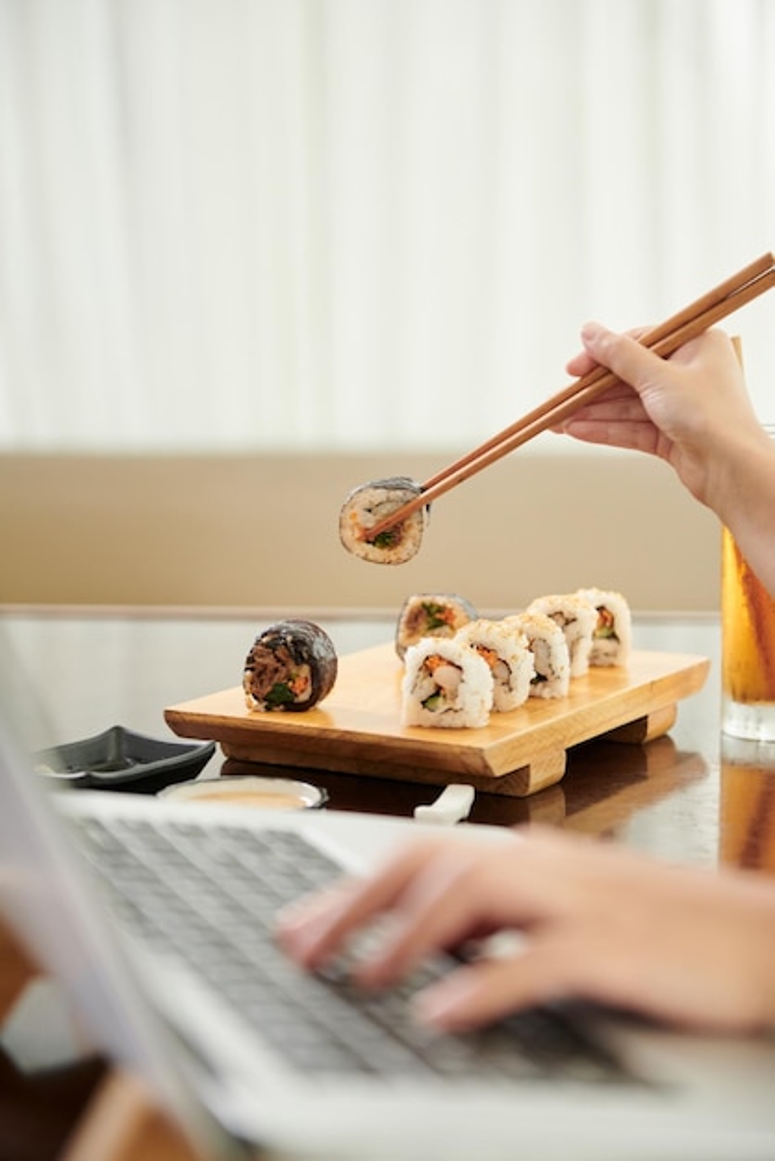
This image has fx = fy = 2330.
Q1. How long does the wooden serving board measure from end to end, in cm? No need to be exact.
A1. 27 cm

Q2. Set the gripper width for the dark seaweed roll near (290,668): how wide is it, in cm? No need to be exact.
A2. 5 cm

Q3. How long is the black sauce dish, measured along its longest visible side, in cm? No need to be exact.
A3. 9 cm

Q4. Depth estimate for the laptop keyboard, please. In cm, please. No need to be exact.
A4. 75 cm

